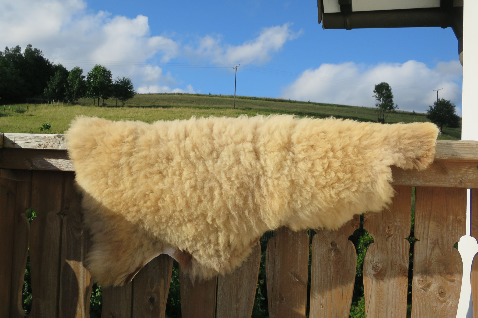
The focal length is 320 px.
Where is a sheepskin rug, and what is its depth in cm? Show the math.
Location: (227, 184)
Endpoints: (84, 206), (434, 152)
Span in the image = sqrt((434 - 84)^2 + (206 - 152)^2) = 354 px
True span ≈ 106.0 cm
Distance from the camera = focal length * true span / span in the image = 320 * 106.0 / 354 = 95.8 cm
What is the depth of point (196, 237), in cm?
99.0
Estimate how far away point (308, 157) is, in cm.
92.3
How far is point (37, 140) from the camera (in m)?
1.17
